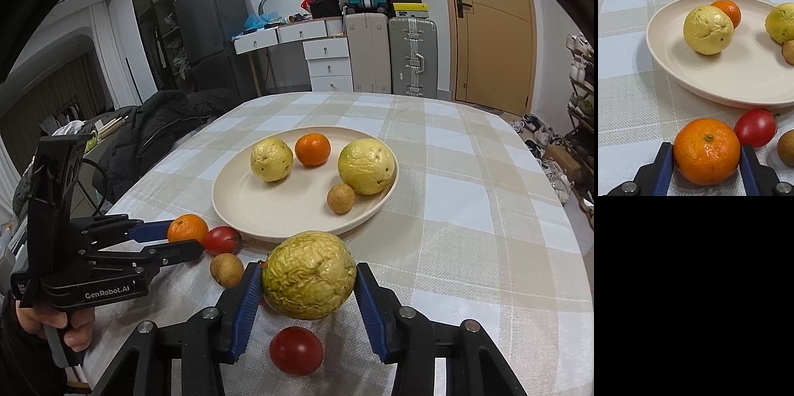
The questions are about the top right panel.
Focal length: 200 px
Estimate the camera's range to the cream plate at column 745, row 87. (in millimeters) 175 mm or so.
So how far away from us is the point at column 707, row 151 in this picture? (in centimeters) Somewhere near 10.4 cm.
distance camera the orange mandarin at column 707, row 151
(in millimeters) I'd estimate 104 mm.
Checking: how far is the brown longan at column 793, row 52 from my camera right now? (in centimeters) That's 19.4 cm.
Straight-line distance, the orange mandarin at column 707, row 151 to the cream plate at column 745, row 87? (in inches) About 3.5 in.
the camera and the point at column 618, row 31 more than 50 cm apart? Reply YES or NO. NO
